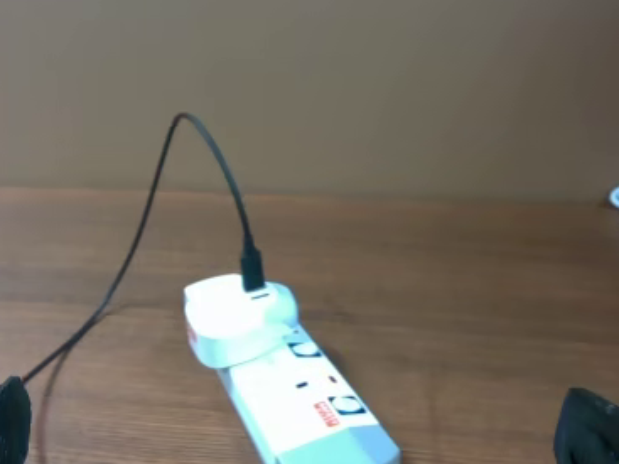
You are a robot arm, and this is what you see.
camera-nearest of the spot at (516, 31) and the spot at (275, 415): The spot at (275, 415).
range to the spot at (493, 58): 57.0 centimetres.
farthest of the spot at (601, 274) and the spot at (83, 147): The spot at (83, 147).
